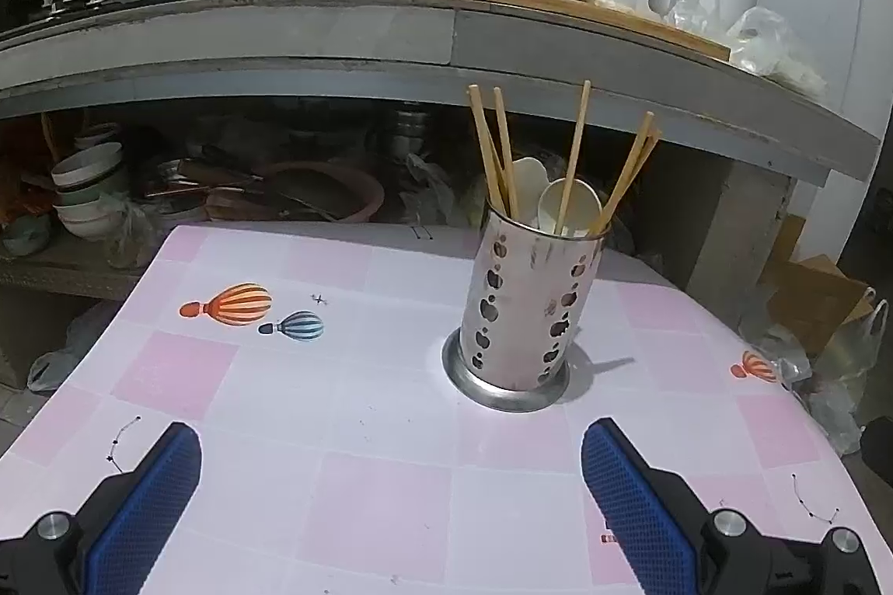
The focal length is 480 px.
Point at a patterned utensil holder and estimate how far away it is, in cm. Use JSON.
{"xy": [504, 356], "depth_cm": 37.6}
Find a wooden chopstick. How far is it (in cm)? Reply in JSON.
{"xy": [473, 90], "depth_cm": 30.5}
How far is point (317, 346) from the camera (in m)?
0.44
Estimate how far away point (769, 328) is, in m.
0.66
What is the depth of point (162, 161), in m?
0.77
